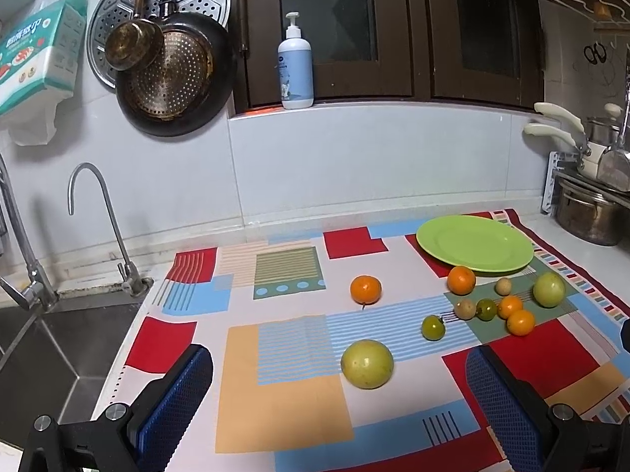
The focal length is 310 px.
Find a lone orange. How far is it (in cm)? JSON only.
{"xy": [365, 290], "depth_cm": 39.0}
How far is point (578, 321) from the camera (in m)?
0.326
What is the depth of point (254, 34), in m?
0.456
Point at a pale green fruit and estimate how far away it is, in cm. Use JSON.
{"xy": [548, 289], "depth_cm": 34.6}
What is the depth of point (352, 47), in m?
0.513
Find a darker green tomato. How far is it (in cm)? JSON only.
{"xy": [486, 309], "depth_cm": 34.9}
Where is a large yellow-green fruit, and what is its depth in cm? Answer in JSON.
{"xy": [366, 364], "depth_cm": 26.7}
